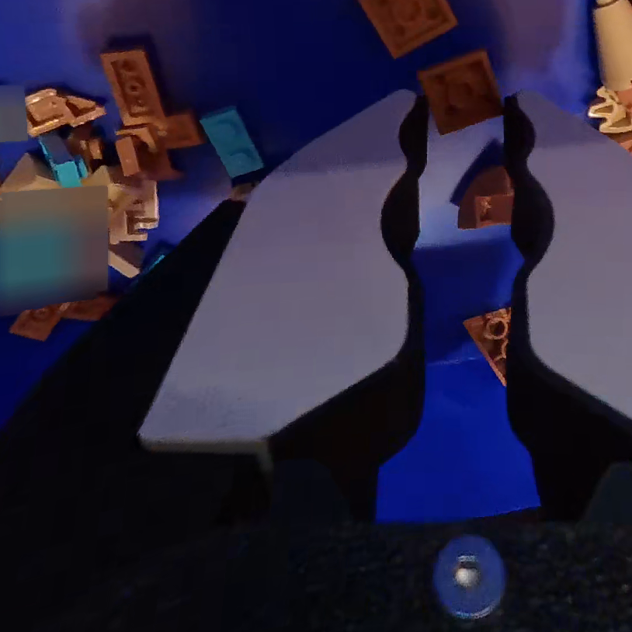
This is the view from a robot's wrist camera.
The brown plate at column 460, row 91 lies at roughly 12.7 centimetres from the camera.
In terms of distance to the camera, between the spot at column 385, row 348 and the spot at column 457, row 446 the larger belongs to the spot at column 457, row 446.
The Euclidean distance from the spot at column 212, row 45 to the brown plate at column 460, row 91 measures 5.3 centimetres.
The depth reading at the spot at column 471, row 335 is 19.4 centimetres.
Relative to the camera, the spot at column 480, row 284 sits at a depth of 18.5 centimetres.
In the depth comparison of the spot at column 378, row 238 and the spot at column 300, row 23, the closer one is the spot at column 378, row 238.
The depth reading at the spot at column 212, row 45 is 12.8 centimetres.
